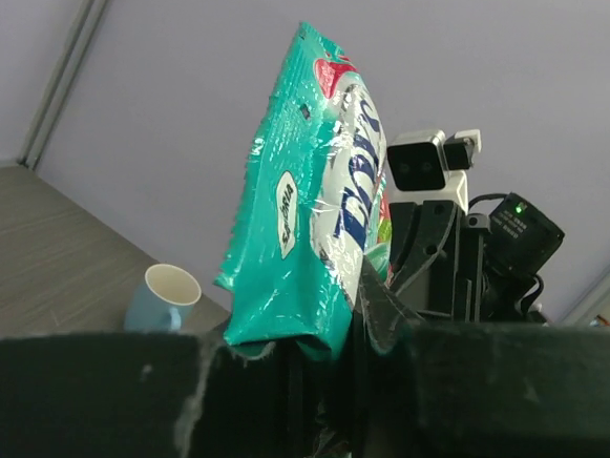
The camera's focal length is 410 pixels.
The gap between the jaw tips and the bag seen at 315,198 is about 54 millimetres.
